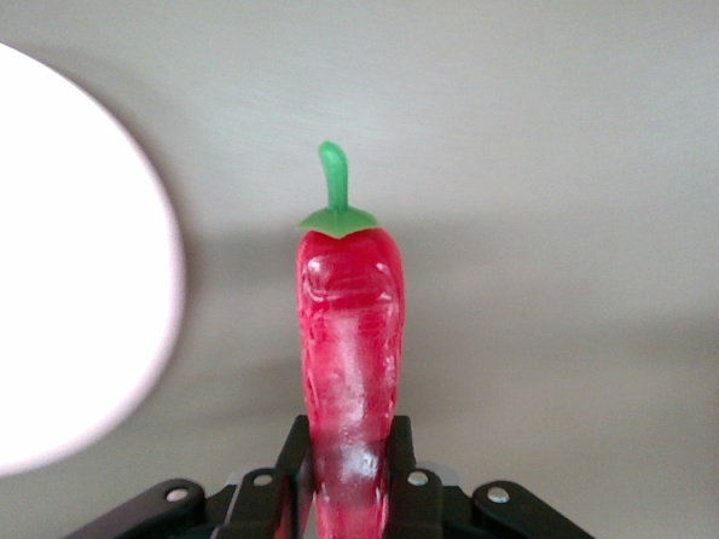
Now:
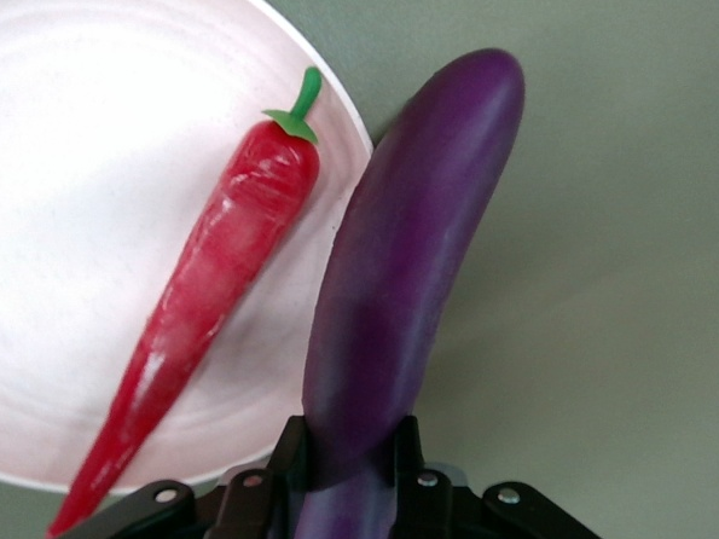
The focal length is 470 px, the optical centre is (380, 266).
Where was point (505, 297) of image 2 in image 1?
[273, 414]
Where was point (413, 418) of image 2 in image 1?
on the gripper
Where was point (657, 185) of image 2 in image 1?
[424, 367]
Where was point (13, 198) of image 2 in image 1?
out of view
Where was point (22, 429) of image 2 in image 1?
out of view
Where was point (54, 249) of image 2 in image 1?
out of view
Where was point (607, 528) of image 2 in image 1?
out of view
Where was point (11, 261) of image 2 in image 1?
out of view
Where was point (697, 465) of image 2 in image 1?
out of view
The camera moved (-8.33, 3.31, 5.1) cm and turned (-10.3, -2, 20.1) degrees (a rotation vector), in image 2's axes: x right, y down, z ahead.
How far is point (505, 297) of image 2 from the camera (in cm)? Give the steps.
In image 1: (273, 414)
Lens distortion: small
With the camera's turn undone = (273, 414) rotated by (10.3, 2, -20.1) degrees = (334, 349)
Disparity in x = 334 - 505 = -171 px
Pixels from centre = 334 - 380 = -46 px
Depth = (focal length × move right - pixels from centre × move ahead) / disparity = (470 × (-8.33) - (-46) × 5.1) / (-171) = (-3915.1 - (-234.6)) / (-171) = -3680.5 / (-171) = 21.5 cm
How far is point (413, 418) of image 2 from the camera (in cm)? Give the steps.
In image 1: it moves with the camera, so can't triangulate
Depth by eye ≈ 15.5 cm
